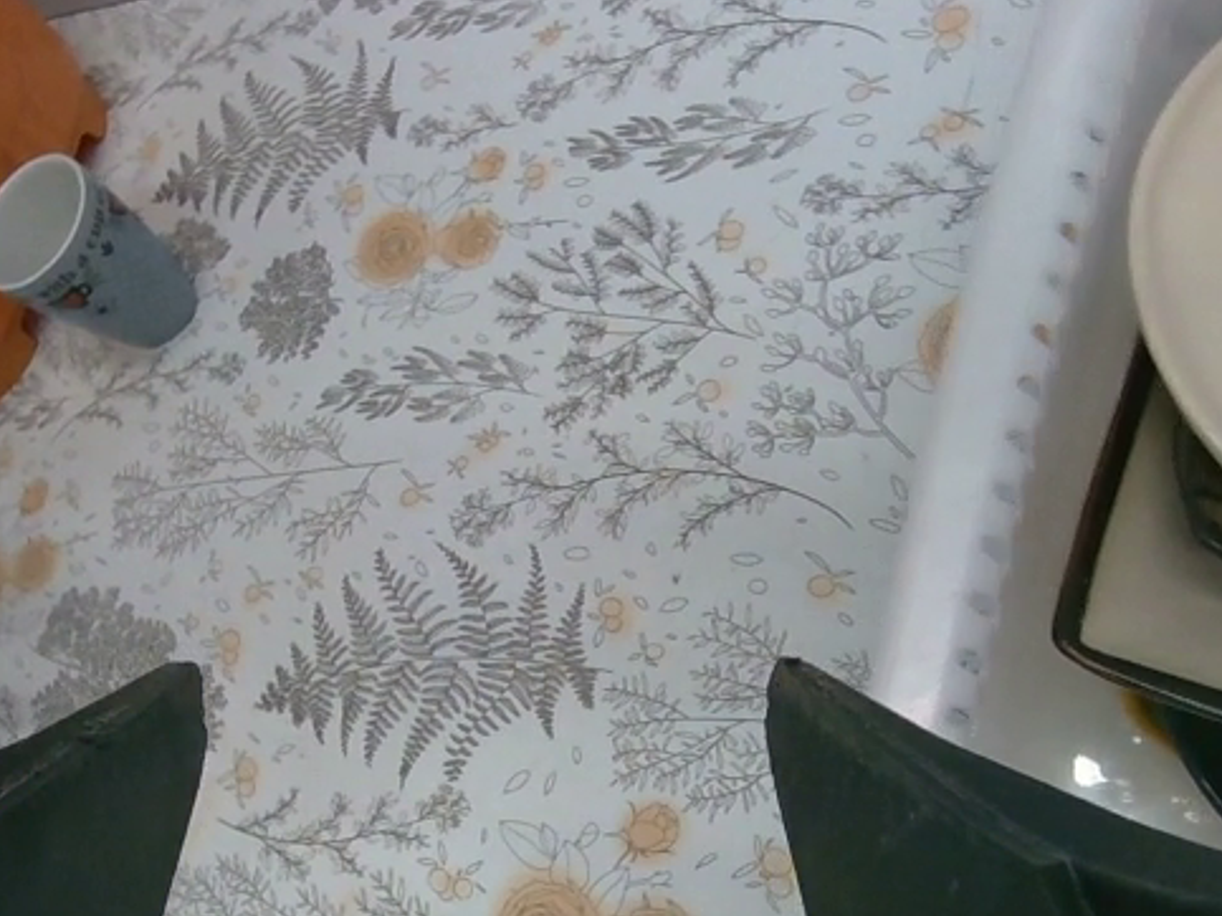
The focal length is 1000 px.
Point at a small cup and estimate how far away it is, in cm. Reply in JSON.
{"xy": [64, 244], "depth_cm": 43.4}
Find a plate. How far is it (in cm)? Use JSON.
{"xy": [1215, 216], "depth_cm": 23.2}
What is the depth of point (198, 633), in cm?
46.5
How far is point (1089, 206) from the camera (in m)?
0.211
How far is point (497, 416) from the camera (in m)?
0.426
